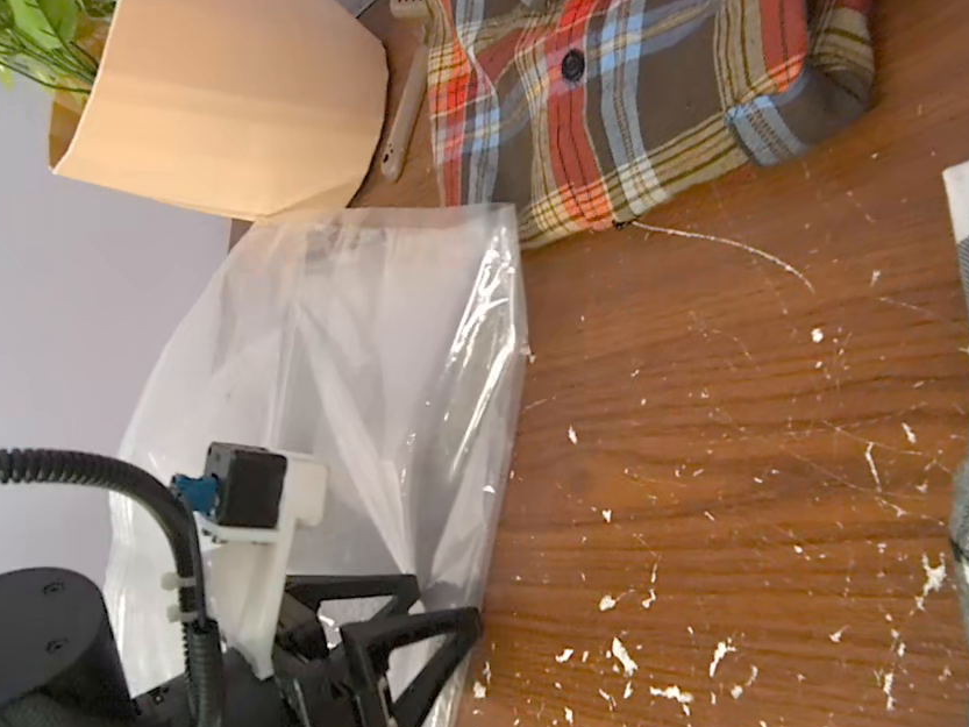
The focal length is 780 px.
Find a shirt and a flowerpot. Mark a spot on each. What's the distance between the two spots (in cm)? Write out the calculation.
Shirt: pixel (653, 47), depth: about 34.4 cm
Flowerpot: pixel (234, 109), depth: about 51.6 cm
Gap across the image: about 24.6 cm
Depth gap = 51.6 - 34.4 = 17.2 cm
Straight-line distance = sqrt(gap across the image^2 + depth gap^2) = sqrt(24.6^2 + 17.2^2) = 30.0 cm
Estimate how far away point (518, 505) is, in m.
0.40
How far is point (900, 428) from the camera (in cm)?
26.9
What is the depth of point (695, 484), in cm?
32.6
